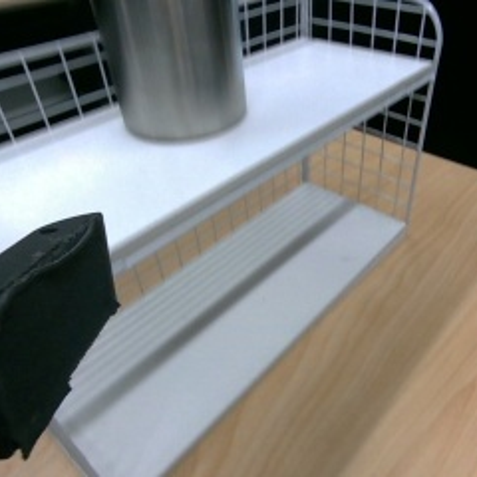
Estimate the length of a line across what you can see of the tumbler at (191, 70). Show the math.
True size ≈ 8.0 cm
Edge pixels: (110, 70), (241, 70)
Size in the image = 241 − 110 = 131 px
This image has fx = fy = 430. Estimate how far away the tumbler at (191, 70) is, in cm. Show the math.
Depth = focal length × true size ÷ size in the image = 430 × 8.0 ÷ 131 = 26.3 cm
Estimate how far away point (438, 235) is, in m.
0.528
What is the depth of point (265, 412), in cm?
35.0
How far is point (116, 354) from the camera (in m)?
0.382
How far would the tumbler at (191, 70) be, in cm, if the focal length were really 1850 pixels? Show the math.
Depth = focal length × true size ÷ size in the image = 1850 × 8.0 ÷ 131 = 113.0 cm
